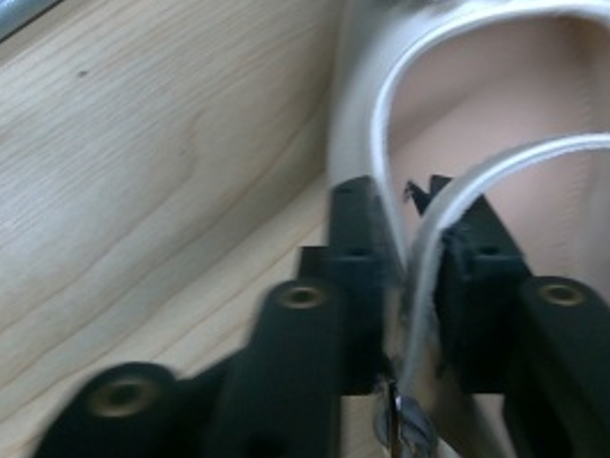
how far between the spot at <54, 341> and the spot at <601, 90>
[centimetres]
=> ~17.0 cm
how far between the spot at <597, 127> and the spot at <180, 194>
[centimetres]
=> ~12.2 cm
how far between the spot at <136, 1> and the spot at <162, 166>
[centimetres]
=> ~4.8 cm
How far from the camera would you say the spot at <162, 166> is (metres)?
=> Estimated at 0.147 m.
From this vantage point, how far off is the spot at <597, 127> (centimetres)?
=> 13.6 cm or so.
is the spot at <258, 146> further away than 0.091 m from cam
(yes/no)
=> Yes.
